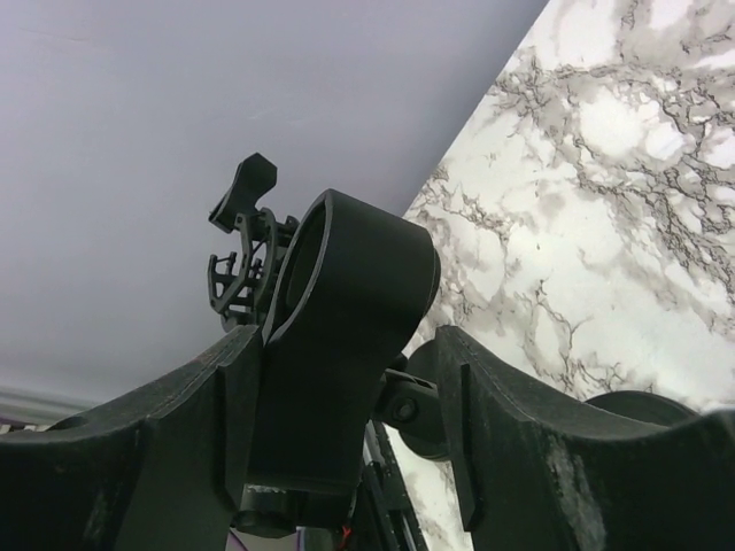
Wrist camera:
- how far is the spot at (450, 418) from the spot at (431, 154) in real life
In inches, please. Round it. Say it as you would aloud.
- twenty inches
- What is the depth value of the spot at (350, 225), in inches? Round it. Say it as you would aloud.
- five inches
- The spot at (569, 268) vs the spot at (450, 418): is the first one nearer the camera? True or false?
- false
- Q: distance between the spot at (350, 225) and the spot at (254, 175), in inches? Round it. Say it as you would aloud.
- twelve inches
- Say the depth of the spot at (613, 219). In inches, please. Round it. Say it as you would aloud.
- thirteen inches
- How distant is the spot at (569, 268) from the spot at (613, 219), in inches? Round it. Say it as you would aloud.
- two inches
